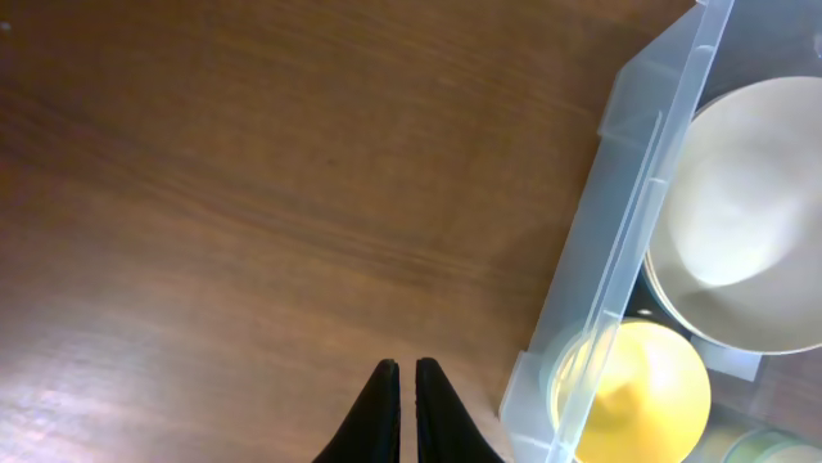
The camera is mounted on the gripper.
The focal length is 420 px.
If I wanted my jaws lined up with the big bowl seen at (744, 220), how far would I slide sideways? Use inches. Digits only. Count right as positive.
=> 11.2
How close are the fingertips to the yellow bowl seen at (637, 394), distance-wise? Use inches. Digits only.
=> 12.7
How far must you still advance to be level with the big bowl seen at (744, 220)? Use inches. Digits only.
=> 9.9
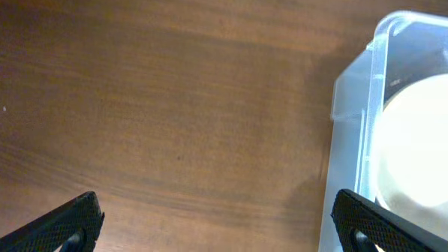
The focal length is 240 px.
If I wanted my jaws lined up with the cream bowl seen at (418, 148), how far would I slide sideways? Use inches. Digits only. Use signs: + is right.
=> 10.6
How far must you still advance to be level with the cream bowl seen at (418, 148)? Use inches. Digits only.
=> 8.1
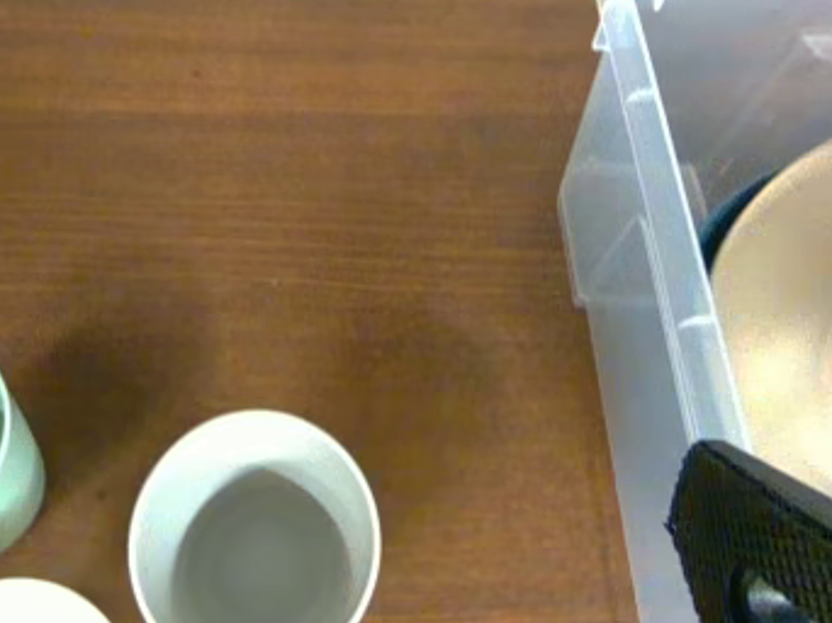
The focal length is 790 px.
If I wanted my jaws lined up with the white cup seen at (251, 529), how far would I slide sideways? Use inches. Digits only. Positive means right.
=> -0.8
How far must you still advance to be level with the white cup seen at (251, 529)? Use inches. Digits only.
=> 6.2
